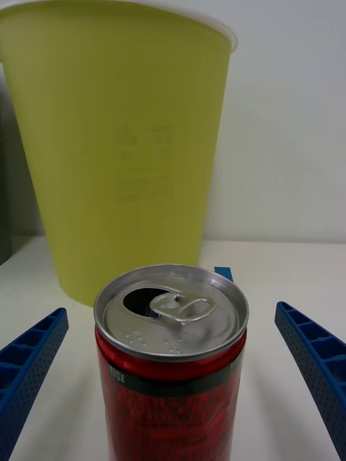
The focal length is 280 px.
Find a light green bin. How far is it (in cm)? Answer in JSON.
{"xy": [122, 144], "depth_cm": 20.6}
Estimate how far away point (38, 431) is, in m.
0.159
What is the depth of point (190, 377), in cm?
7.7
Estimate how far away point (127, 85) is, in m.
0.188
